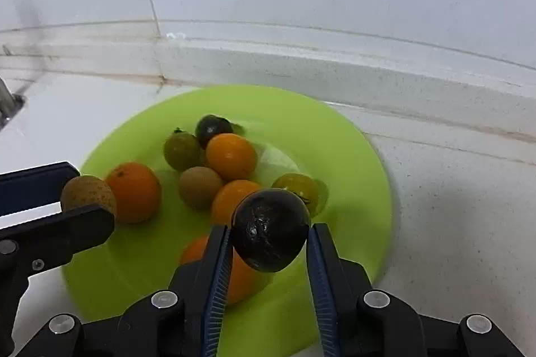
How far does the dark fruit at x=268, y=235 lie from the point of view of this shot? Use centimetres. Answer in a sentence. From the viewpoint of this photo, the dark fruit at x=268, y=235 is 11.0 cm away.
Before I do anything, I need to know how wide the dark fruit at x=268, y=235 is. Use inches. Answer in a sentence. Side to side, the width of the dark fruit at x=268, y=235 is about 1.1 in.
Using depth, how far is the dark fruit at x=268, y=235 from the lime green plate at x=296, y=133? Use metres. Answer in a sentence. Taking depth into account, the dark fruit at x=268, y=235 and the lime green plate at x=296, y=133 are 0.148 m apart.
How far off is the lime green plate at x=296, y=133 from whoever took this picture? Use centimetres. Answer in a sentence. The lime green plate at x=296, y=133 lies at roughly 25.2 cm from the camera.
